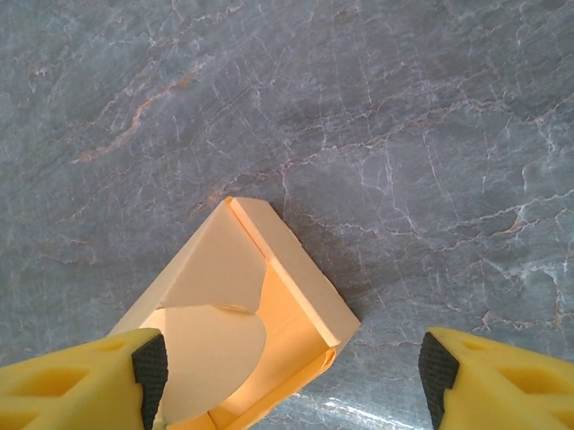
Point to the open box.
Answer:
(296, 300)

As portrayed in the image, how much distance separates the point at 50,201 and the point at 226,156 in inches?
9.22

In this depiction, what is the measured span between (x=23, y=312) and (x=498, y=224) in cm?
47.1

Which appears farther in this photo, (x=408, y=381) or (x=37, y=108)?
(x=37, y=108)

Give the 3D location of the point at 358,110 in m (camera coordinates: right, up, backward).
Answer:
(0.042, 0.062, -0.215)

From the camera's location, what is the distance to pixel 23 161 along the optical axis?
1.290 feet

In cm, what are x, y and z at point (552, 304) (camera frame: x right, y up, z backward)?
(12.8, -4.5, -16.9)

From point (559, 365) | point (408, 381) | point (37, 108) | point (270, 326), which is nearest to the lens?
point (559, 365)

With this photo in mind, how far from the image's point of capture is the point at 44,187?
0.37m

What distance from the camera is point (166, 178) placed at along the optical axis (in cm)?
28.9

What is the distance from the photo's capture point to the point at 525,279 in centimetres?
17.4

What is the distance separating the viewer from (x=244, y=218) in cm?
20.5

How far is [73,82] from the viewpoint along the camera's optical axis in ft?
1.15

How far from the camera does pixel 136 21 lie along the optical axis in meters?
0.31

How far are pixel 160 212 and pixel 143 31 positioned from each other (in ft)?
0.53

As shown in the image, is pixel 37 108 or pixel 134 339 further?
pixel 37 108

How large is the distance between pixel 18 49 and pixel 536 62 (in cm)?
50.5

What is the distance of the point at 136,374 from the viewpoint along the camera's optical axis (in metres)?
0.08
